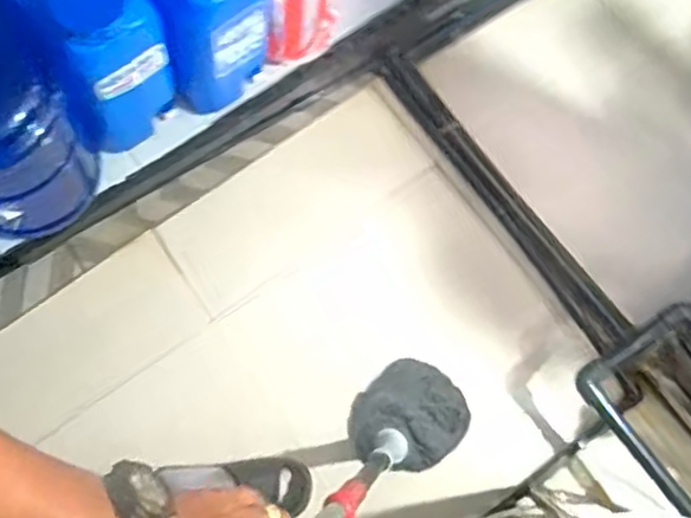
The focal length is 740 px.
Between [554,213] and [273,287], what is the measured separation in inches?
27.65

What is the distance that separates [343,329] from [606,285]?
628 mm

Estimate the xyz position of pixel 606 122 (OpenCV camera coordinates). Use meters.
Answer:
(0.655, -0.348, 1.885)

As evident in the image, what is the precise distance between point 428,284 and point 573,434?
0.422m

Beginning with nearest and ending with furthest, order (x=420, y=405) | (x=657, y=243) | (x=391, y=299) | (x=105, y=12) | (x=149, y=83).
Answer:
(x=105, y=12), (x=149, y=83), (x=420, y=405), (x=391, y=299), (x=657, y=243)

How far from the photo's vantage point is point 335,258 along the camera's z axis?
1.647 metres

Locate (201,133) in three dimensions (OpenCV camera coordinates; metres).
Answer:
(-0.292, -0.255, 1.457)

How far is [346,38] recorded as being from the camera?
5.166 ft

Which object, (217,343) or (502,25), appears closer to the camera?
(217,343)

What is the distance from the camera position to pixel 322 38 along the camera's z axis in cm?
153.4

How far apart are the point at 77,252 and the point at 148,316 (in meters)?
0.203

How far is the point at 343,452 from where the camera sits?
5.038ft

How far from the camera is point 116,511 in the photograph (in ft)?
1.619

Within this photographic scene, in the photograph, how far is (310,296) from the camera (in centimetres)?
163.3

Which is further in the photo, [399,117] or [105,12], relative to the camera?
[399,117]

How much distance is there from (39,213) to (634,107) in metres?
1.456

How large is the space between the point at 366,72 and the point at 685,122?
831 millimetres

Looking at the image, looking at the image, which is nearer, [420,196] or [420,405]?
[420,405]

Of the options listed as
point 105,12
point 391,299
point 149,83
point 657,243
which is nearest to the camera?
point 105,12

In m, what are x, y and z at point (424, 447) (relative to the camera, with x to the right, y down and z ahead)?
(0.151, 0.365, 1.520)

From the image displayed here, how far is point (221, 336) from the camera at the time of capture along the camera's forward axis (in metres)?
1.588

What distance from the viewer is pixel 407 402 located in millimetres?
1524

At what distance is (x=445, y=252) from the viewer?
1.701m
